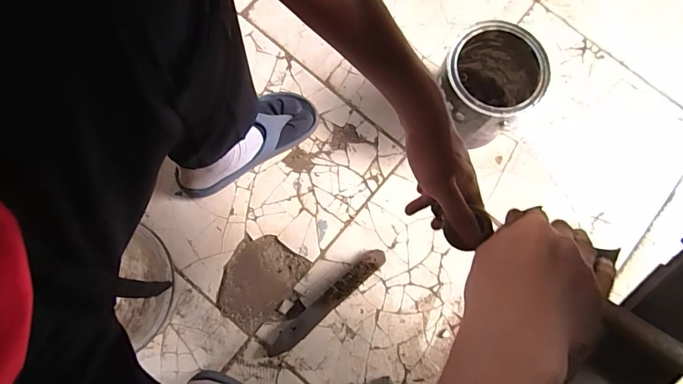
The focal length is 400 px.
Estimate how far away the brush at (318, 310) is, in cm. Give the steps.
Edge pixels: (268, 356), (381, 250)
True span across the line of sight ≈ 25.1 cm
Apparent span = √((381 − 268)² + (356 − 250)²) = 155 px
Distance = focal length × true span / apparent span = 400 × 25.1 / 155 = 64.8 cm
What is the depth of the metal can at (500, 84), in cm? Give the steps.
Edge pixels: (452, 118), (541, 43)
True span across the line of sight ≈ 19.2 cm
Apparent span = √((541 − 452)² + (118 − 43)²) = 116 px
Distance = focal length × true span / apparent span = 400 × 19.2 / 116 = 66.2 cm
